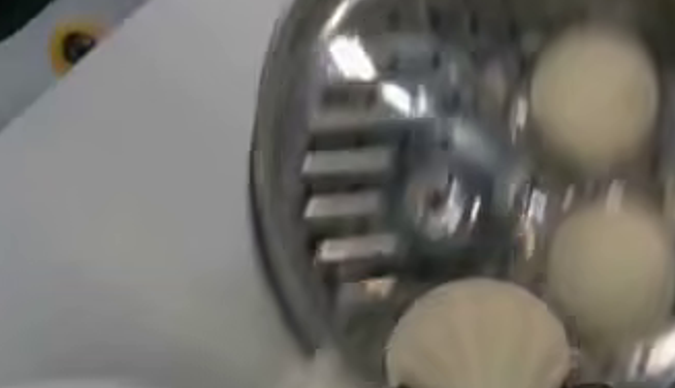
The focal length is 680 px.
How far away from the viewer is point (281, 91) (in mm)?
343

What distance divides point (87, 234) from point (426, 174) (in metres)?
0.241

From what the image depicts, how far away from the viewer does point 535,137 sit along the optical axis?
384 mm

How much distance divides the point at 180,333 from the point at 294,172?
182mm

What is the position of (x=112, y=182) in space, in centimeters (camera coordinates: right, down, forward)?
(-14.8, -0.6, 49.1)

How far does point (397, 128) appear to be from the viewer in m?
0.374

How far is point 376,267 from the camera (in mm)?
355

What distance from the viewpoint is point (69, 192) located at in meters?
0.484

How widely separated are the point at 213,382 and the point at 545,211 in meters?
0.254

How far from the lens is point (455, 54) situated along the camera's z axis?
0.390 metres

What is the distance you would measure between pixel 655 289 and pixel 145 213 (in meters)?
0.336

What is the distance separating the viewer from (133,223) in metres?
0.488

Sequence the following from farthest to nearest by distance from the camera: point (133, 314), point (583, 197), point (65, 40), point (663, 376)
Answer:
point (65, 40), point (133, 314), point (583, 197), point (663, 376)

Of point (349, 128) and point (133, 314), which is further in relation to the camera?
point (133, 314)

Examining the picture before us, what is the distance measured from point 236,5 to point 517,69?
236mm

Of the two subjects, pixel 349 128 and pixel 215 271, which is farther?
pixel 215 271

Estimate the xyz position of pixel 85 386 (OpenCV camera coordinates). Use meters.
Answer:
(-0.152, 0.119, 0.439)

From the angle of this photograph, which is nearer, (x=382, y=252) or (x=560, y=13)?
(x=382, y=252)

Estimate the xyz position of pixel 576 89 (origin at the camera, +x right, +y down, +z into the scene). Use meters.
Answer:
(0.131, -0.057, 0.362)

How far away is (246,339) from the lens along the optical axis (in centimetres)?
48.5

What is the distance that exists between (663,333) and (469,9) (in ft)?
0.709

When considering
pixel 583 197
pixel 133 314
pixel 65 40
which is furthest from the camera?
pixel 65 40

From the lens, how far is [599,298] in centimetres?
33.5
